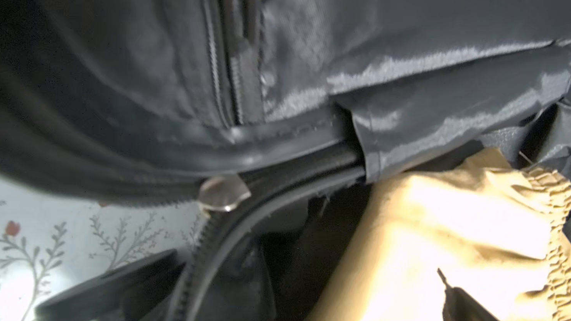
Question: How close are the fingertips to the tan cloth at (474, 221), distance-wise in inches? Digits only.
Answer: 4.2

